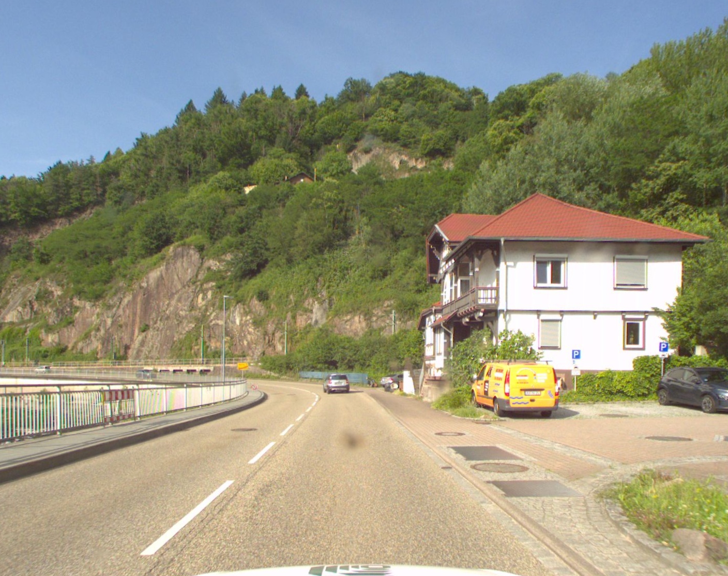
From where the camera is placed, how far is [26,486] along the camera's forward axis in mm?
6828

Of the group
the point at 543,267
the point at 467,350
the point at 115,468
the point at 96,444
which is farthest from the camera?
the point at 543,267

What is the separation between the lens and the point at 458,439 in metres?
11.7

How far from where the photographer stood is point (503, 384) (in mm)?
16520

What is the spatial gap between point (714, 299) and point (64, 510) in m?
23.6

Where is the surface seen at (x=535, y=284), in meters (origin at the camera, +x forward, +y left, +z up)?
(24.19, -8.03, 0.06)

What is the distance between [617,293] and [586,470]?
18.9 metres

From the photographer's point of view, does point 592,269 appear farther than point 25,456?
Yes

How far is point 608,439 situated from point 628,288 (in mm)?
15309

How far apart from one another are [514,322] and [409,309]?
52.2 metres

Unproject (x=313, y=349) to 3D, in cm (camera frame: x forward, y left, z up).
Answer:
(6750, 691, -833)

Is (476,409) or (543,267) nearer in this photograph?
(476,409)

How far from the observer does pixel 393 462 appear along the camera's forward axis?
8.59 m

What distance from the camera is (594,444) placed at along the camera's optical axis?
34.2 feet

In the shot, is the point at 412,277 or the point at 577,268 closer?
the point at 577,268

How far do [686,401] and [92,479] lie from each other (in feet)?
65.5

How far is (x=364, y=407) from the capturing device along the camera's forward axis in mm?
24064

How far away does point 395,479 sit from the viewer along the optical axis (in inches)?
285

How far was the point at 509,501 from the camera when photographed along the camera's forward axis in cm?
571

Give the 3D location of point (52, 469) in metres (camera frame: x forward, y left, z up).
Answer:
(8.29, 5.53, -3.15)

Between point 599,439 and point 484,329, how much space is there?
1162cm

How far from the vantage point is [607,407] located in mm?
20088

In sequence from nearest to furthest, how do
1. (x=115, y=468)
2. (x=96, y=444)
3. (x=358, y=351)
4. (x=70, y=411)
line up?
1. (x=115, y=468)
2. (x=96, y=444)
3. (x=70, y=411)
4. (x=358, y=351)
